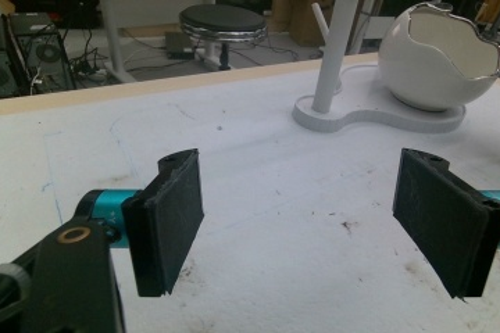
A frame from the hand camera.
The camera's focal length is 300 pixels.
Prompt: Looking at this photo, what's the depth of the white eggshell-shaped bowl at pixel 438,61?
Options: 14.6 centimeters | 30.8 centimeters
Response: 30.8 centimeters

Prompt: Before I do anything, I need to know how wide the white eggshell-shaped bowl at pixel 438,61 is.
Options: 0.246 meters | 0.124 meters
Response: 0.124 meters

